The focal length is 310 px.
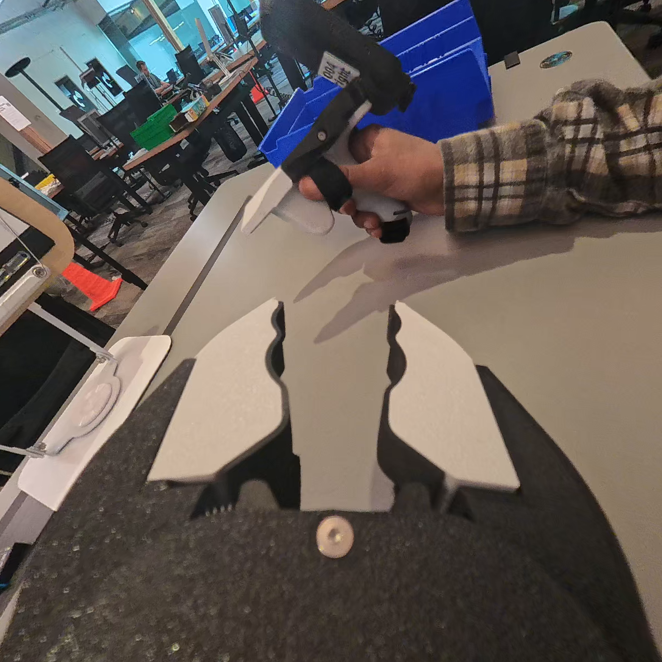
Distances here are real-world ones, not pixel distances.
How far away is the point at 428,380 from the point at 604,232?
0.826 ft

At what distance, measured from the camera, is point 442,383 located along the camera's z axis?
85 millimetres

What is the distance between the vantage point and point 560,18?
164.0 cm

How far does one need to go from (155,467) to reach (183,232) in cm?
349.3

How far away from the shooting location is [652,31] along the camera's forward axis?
1.477 metres

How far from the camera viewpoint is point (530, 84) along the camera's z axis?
0.391 metres

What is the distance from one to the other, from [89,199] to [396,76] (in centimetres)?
436.2

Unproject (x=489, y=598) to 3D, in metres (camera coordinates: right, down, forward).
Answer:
(0.023, 0.038, 0.043)

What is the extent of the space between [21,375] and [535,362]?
1.281m

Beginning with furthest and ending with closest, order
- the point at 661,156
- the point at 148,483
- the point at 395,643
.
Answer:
the point at 661,156
the point at 148,483
the point at 395,643

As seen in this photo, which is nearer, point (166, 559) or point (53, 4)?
point (166, 559)

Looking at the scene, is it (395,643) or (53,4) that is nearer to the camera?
(395,643)

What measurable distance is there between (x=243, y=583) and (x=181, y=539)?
12mm

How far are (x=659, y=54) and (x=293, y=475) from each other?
2392 mm

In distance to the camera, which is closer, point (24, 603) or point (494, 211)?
point (24, 603)

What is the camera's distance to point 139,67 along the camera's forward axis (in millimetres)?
4901

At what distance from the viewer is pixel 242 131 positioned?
167.18 inches

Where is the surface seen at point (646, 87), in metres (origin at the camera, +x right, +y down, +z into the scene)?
(0.217, -0.167, 0.201)

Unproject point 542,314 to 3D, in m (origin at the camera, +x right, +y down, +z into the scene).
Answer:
(0.154, -0.012, 0.217)

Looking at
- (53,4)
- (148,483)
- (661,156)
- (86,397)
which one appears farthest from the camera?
(53,4)

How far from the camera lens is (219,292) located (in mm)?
460

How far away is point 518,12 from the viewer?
1211 mm

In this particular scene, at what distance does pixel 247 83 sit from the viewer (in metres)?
2.474
